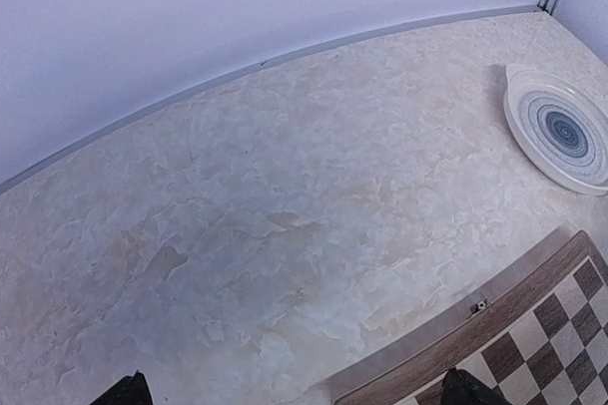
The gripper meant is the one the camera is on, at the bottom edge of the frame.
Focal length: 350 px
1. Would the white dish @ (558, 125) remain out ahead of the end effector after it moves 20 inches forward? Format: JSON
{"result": false}
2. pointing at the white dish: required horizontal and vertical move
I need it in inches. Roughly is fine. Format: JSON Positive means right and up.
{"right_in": 13, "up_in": 2}
